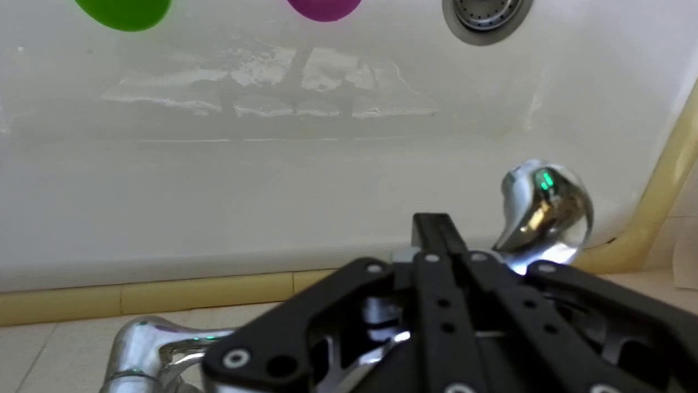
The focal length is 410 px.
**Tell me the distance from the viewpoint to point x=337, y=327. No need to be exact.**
About 10 centimeters.

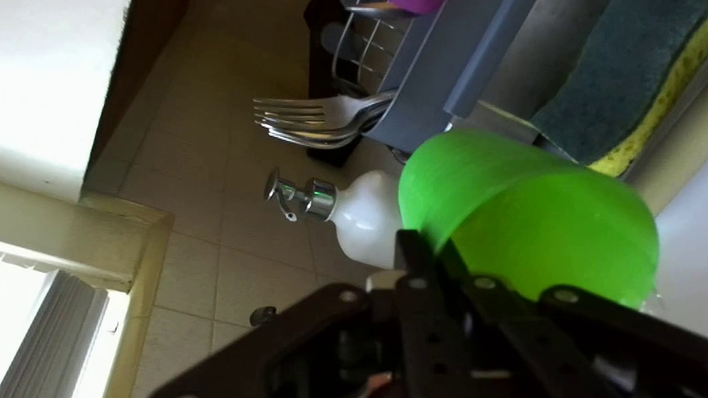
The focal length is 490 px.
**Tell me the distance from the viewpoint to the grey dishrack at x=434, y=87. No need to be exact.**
About 32 centimeters.

